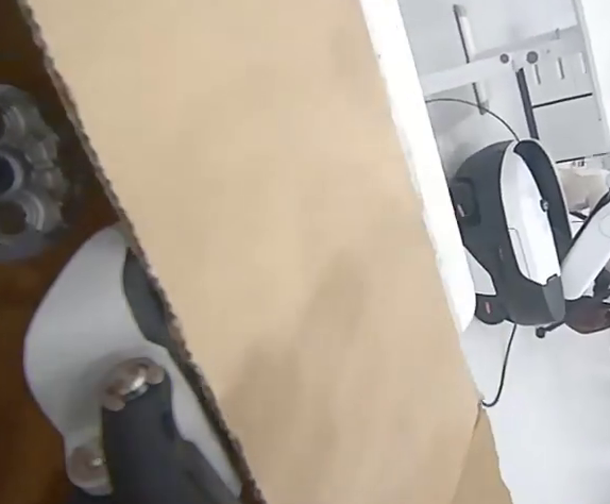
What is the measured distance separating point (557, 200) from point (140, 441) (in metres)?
2.075

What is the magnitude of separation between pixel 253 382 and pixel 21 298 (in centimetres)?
16.3

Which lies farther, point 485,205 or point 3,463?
point 485,205

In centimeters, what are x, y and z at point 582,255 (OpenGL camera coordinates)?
(101.8, -1.8, -171.6)

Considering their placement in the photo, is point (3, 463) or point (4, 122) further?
point (3, 463)

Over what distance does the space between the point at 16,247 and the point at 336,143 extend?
0.112 meters

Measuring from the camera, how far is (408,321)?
180 millimetres

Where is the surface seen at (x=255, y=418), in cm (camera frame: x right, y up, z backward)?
(-1.0, -3.7, -11.8)

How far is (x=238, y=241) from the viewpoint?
12.0 centimetres

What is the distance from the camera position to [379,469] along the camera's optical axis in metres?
0.157

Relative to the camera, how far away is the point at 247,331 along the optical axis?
12.0cm

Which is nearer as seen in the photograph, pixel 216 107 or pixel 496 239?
pixel 216 107

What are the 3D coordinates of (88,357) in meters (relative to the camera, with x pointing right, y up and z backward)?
(-0.035, -0.017, -0.093)

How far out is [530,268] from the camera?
169.8 cm

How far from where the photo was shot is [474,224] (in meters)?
1.742

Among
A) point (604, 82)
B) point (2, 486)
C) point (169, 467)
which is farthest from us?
point (604, 82)

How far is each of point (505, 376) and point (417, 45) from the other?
1491mm

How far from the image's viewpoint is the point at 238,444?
10.7cm

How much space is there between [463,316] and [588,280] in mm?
1449

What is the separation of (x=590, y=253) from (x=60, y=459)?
1842 mm

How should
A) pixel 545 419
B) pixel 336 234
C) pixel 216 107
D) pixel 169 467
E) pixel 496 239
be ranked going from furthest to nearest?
pixel 545 419, pixel 496 239, pixel 336 234, pixel 216 107, pixel 169 467

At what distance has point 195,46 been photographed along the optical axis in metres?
0.113

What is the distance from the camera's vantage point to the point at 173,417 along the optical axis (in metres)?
0.085
